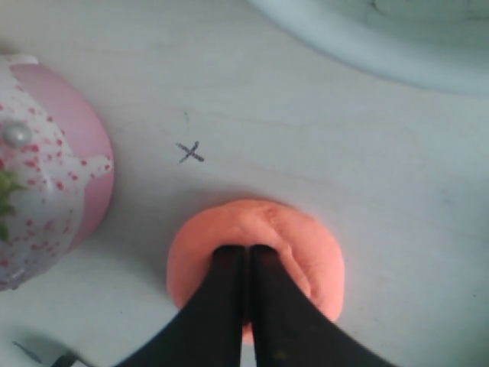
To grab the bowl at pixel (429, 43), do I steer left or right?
Right

